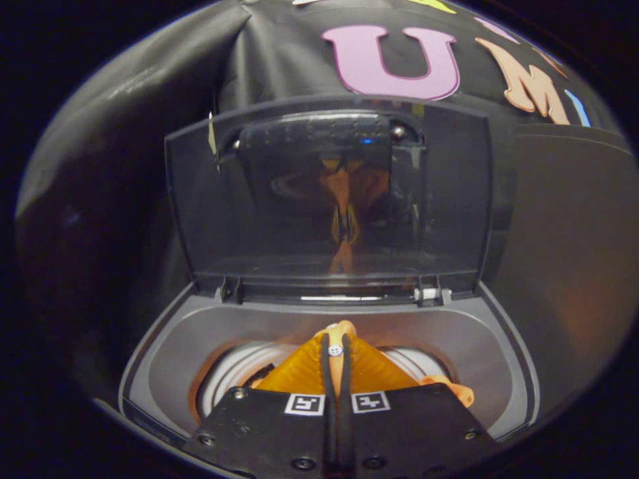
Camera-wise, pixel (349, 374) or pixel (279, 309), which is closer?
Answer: Pixel (349, 374).
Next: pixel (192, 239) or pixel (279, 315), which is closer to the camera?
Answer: Pixel (279, 315).
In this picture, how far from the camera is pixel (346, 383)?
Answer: 7.6 cm.
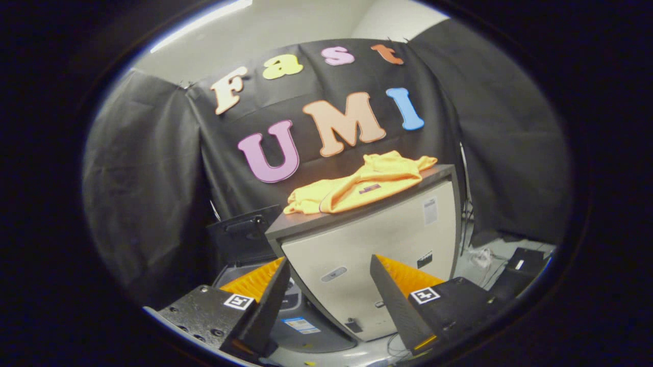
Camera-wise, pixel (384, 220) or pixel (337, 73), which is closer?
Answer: Pixel (384, 220).
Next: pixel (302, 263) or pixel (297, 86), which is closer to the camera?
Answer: Pixel (302, 263).
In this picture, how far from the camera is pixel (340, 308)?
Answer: 29.1 cm.
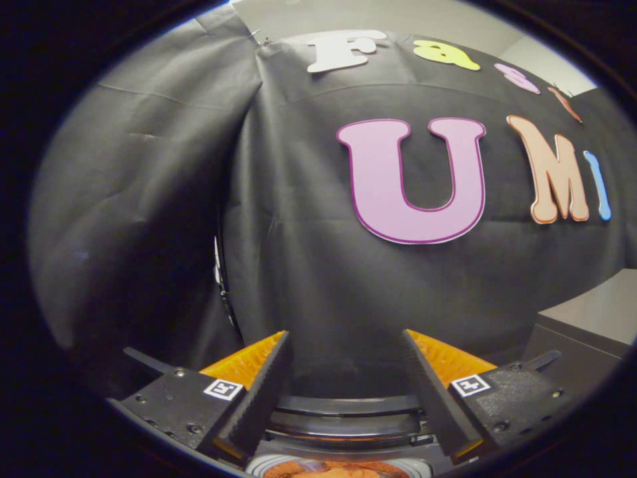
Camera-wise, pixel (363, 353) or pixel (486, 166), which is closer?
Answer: Pixel (486, 166).
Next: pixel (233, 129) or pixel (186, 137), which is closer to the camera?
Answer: Pixel (186, 137).
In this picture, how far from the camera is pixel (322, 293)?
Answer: 44.1 cm.
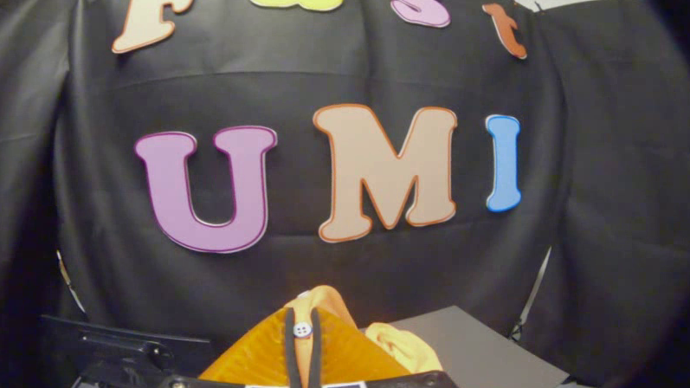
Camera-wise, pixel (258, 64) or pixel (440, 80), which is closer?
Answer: Pixel (258, 64).
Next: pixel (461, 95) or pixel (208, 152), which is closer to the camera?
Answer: Pixel (208, 152).
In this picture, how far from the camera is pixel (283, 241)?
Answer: 58.0 cm.
